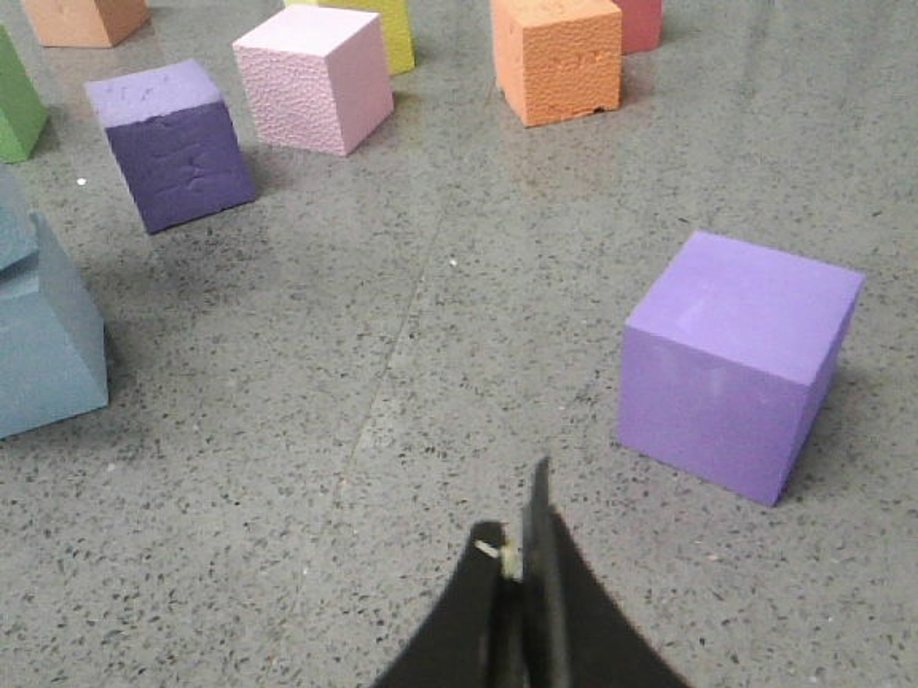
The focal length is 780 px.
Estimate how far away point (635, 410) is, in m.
0.274
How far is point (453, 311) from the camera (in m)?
0.353
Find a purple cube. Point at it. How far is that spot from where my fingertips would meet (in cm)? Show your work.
Where the fingertips would meet: at (525, 579), depth ≈ 11.7 cm
Purple cube: at (735, 335), depth ≈ 24.4 cm
Forward = object depth − fingertip depth = 24.4 − 11.7 = 12.7 cm
Right of the fingertips ≈ 6.8 cm
Down from the fingertips ≈ -4.1 cm
Straight-line distance = √(forward² + right² + down²) = √(12.7² + 6.8² + (-4.1)²) = 15.0 cm
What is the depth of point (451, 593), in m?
0.090
